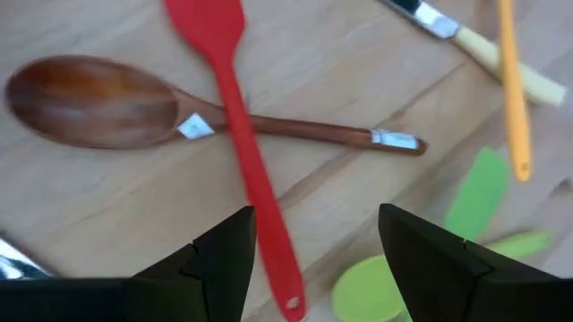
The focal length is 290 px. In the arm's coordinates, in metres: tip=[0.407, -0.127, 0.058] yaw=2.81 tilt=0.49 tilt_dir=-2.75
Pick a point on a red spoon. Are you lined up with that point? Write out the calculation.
Red spoon: at (208, 21)
Going straight down, the gripper lands at: (280, 199)
Error right in the image ≈ -0.033 m
Error up in the image ≈ 0.090 m
Image right, in the arm's axes = (cos(yaw), sin(yaw)) = (cos(2.81), sin(2.81)) = (-0.946, 0.326)
Image up, in the arm's axes = (-sin(yaw), cos(yaw)) = (-0.326, -0.946)
Move = error right * image right + error up * image up = -0.033 * (-0.946, 0.326) + 0.090 * (-0.326, -0.946) = (0.002, -0.096) m
New position = tip + move = (0.407, -0.127) + (0.002, -0.096) = (0.409, -0.223) m
Distance to move = sqrt(0.002^2 + (-0.096)^2) = 0.096 m
Lined up (within 0.02 m)? 0.096 >= 0.02, so no
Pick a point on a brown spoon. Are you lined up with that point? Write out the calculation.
Brown spoon: at (94, 104)
Going straight down, the gripper lands at: (280, 199)
Error right in the image ≈ -0.082 m
Error up in the image ≈ 0.044 m
Image right, in the arm's axes = (cos(yaw), sin(yaw)) = (cos(2.81), sin(2.81)) = (-0.946, 0.326)
Image up, in the arm's axes = (-sin(yaw), cos(yaw)) = (-0.326, -0.946)
Move = error right * image right + error up * image up = -0.082 * (-0.946, 0.326) + 0.044 * (-0.326, -0.946) = (0.063, -0.068) m
New position = tip + move = (0.407, -0.127) + (0.063, -0.068) = (0.470, -0.195) m
Distance to move = sqrt(0.063^2 + (-0.068)^2) = 0.093 m
Lined up (within 0.02 m)? 0.093 >= 0.02, so no
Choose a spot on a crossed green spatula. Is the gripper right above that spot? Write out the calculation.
Crossed green spatula: at (367, 299)
Going straight down, the gripper lands at: (280, 199)
Error right in the image ≈ 0.053 m
Error up in the image ≈ -0.061 m
Image right, in the arm's axes = (cos(yaw), sin(yaw)) = (cos(2.81), sin(2.81)) = (-0.946, 0.326)
Image up, in the arm's axes = (-sin(yaw), cos(yaw)) = (-0.326, -0.946)
Move = error right * image right + error up * image up = 0.053 * (-0.946, 0.326) + (-0.061) * (-0.326, -0.946) = (-0.030, 0.075) m
New position = tip + move = (0.407, -0.127) + (-0.030, 0.075) = (0.377, -0.052) m
Distance to move = sqrt((-0.030)^2 + 0.075^2) = 0.081 m
Lined up (within 0.02 m)? 0.081 >= 0.02, so no
